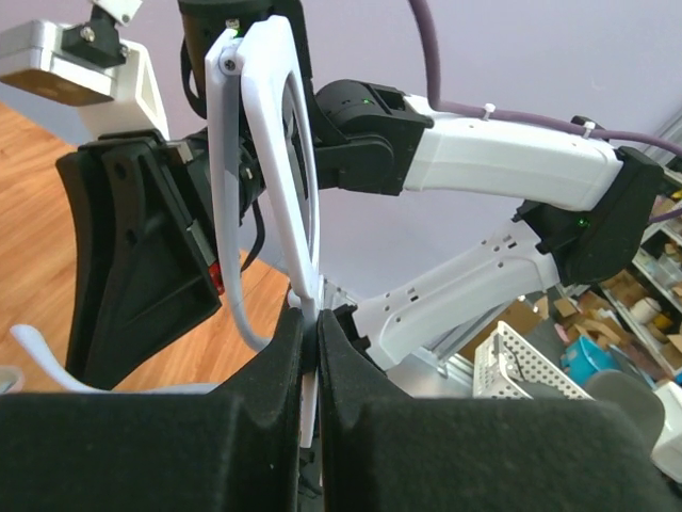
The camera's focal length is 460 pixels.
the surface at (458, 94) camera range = 26.1 inches
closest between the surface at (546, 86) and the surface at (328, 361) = The surface at (328, 361)
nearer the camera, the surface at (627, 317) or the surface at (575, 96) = The surface at (575, 96)
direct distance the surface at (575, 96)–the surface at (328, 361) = 27.0 inches
